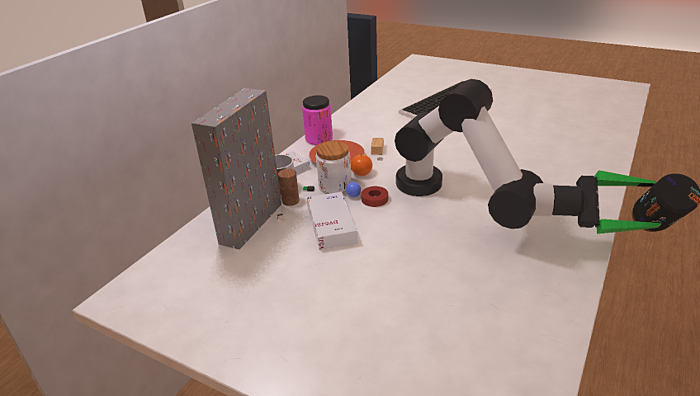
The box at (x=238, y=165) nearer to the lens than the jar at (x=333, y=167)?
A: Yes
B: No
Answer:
A
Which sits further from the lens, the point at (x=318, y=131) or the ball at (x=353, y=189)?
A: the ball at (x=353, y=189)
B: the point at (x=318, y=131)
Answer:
B
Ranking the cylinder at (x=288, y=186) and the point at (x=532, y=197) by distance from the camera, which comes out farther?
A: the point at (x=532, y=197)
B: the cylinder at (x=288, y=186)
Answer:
B
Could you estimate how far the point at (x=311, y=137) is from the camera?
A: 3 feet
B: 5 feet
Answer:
B
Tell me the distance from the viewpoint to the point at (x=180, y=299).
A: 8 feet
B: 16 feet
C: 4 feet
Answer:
C
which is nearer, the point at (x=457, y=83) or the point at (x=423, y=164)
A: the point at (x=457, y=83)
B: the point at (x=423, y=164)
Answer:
B
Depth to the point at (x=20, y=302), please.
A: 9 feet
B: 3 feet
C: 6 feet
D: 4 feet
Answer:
D
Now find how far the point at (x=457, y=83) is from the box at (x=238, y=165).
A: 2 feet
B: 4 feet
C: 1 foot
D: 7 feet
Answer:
B
